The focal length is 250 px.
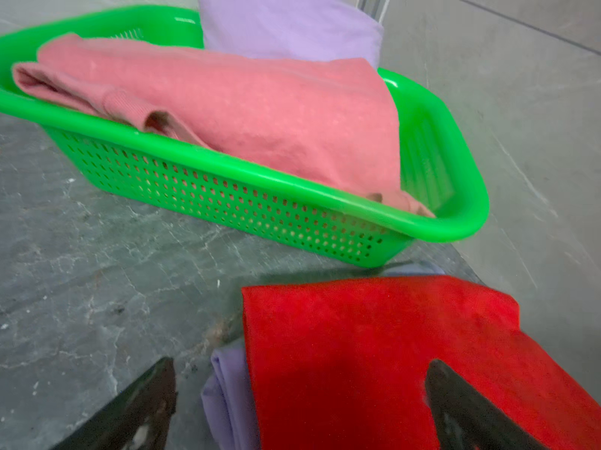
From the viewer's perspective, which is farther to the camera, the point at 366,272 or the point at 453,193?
the point at 366,272

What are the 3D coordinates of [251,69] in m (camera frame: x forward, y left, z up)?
(0.190, 0.037, 0.109)

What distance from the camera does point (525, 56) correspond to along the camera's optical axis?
25.8cm

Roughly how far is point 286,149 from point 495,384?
0.201m

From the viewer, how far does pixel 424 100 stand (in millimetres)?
301

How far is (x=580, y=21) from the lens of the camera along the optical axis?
222 millimetres

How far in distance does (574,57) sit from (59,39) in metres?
0.410

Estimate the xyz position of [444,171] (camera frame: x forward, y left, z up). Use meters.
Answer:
(0.218, -0.126, 0.043)

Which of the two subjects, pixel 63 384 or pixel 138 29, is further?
pixel 138 29

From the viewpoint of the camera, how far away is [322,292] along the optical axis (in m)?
0.165

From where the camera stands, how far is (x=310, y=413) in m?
0.130

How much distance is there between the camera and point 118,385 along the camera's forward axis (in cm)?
15.3

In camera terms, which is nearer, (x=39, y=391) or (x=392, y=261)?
(x=39, y=391)

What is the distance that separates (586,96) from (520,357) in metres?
0.228

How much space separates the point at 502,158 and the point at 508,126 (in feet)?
0.103

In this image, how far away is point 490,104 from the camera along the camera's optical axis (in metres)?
0.290

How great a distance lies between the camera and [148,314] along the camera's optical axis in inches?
7.10

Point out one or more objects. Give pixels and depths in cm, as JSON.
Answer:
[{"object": "green basket", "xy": [230, 195], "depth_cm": 18.9}, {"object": "rose t-shirt", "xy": [249, 109], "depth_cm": 18.6}]
